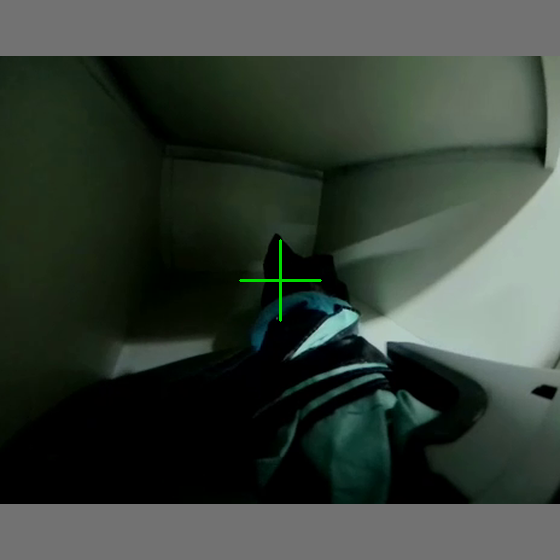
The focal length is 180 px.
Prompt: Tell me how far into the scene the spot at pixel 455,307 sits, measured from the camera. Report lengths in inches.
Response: Approximately 5.3 in.

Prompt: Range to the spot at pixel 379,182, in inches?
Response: 8.3 in, roughly.

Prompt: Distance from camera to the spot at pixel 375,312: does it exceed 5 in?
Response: Yep

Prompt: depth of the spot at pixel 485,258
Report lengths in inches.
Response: The spot at pixel 485,258 sits about 4.0 in away.

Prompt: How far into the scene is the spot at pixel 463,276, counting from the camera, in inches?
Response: Roughly 4.9 in.

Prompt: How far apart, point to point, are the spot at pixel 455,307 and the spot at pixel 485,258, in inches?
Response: Estimated: 2.4 in.

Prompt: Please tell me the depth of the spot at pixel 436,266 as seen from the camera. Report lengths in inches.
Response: Roughly 6.0 in.

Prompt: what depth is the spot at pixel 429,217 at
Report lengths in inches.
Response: 6.0 in from the camera.

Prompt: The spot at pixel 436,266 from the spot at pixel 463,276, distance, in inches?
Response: Approximately 1.3 in.

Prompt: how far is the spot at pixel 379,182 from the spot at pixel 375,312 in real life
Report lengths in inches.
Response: Roughly 7.5 in.

